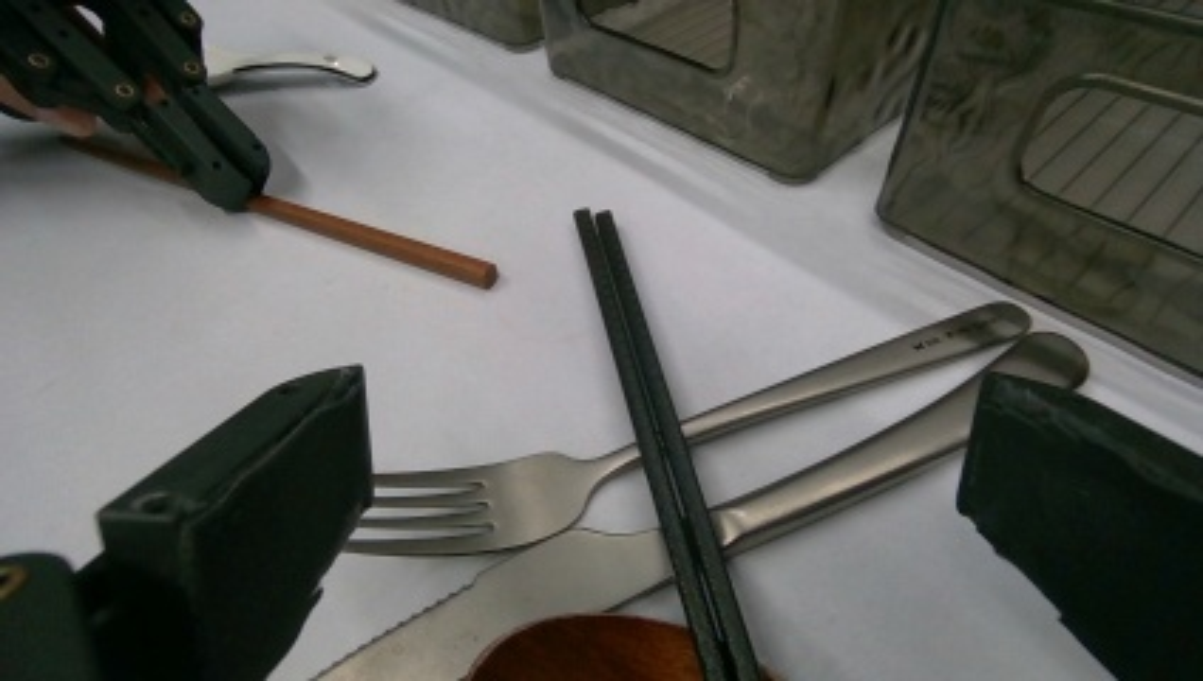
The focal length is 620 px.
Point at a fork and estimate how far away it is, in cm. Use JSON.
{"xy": [495, 506], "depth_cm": 15.0}
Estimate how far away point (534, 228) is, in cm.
22.2
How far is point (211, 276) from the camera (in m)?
0.223
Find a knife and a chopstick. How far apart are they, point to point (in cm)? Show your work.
Knife: at (557, 580), depth ≈ 13.6 cm
Chopstick: at (690, 540), depth ≈ 13.4 cm
Difference across the image ≈ 3.1 cm
Depth difference = 13.6 - 13.4 = 0.2 cm
Total distance = sqrt(difference across the image^2 + depth difference^2) = sqrt(3.1^2 + 0.2^2) = 3.1 cm
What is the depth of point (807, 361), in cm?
17.1
